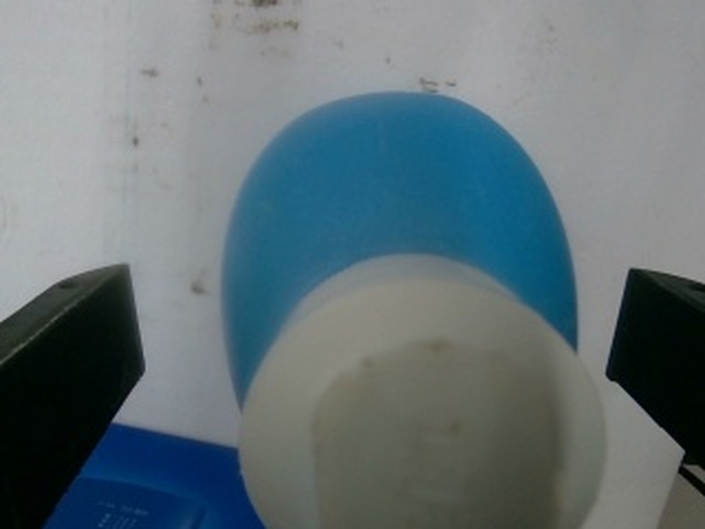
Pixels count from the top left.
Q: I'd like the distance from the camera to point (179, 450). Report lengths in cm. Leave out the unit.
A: 24.1
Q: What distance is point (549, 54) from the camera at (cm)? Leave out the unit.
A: 20.9
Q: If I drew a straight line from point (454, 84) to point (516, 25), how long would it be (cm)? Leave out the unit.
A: 3.4
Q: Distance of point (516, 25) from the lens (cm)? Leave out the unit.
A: 20.7
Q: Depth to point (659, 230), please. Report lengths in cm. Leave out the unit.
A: 22.5
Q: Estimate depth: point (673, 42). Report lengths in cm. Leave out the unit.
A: 20.8
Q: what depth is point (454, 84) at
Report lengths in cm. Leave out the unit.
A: 21.3
